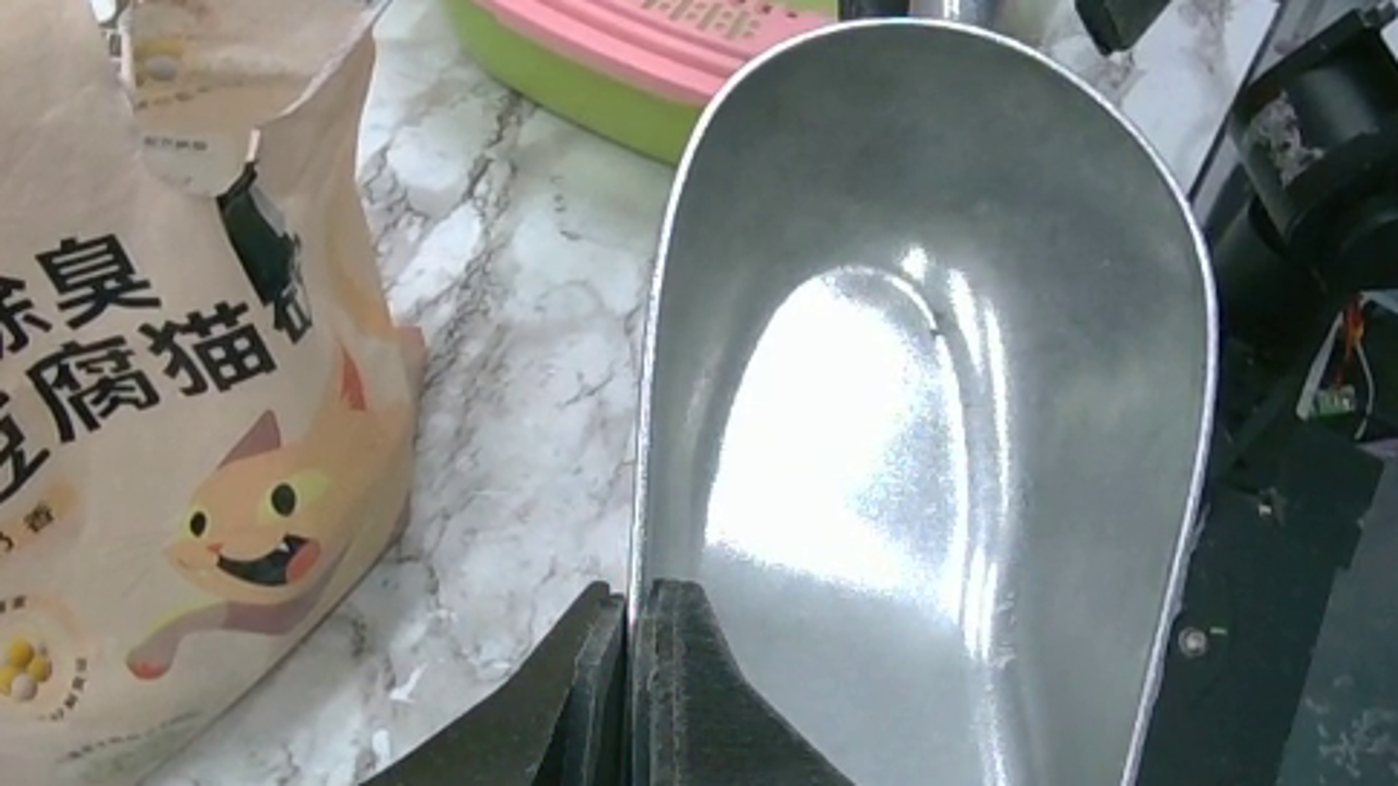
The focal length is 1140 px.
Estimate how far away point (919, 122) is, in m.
0.17
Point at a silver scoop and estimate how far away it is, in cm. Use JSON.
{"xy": [922, 437], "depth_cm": 18.2}
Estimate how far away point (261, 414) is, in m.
0.31
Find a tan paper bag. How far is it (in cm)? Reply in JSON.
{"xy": [88, 377], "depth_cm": 28.4}
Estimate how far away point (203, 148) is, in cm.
33.4
